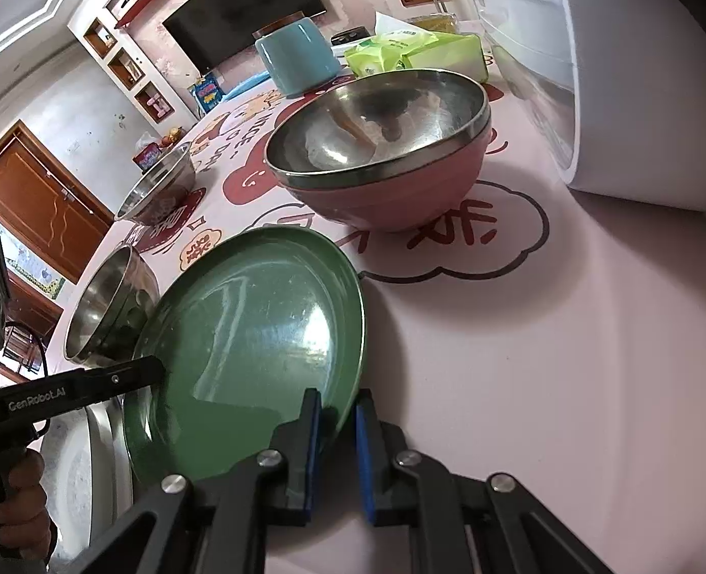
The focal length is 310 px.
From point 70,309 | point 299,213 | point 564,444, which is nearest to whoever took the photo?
point 564,444

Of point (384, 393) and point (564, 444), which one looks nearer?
point (564, 444)

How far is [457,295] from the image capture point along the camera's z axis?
142 millimetres

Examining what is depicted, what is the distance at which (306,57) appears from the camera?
381 millimetres

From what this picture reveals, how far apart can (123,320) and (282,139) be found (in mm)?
161

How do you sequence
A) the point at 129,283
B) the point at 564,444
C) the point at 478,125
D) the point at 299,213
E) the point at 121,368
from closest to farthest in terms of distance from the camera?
the point at 564,444 → the point at 478,125 → the point at 121,368 → the point at 129,283 → the point at 299,213

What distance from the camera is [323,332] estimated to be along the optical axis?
0.145 meters

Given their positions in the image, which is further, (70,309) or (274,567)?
(70,309)

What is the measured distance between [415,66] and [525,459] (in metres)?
0.302

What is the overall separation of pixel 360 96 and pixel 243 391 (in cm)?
19.2

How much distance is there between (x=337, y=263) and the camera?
0.509 feet

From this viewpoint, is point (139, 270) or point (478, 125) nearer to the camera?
point (478, 125)

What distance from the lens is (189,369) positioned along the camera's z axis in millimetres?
169

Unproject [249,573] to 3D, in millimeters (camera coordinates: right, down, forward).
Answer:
(-18, 50, 35)

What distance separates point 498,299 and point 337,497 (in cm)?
11.2

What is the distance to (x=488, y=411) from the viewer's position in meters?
0.107

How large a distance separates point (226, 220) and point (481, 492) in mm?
283

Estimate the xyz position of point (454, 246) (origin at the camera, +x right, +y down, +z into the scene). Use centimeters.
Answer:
(5.3, -2.2, 15.8)

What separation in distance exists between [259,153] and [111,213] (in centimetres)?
358.1

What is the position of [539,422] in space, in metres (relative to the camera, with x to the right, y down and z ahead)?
(0.073, 0.050, 0.096)

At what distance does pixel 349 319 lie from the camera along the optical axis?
5.38 inches

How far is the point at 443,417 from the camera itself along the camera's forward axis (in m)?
0.113

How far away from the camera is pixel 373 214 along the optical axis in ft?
0.460
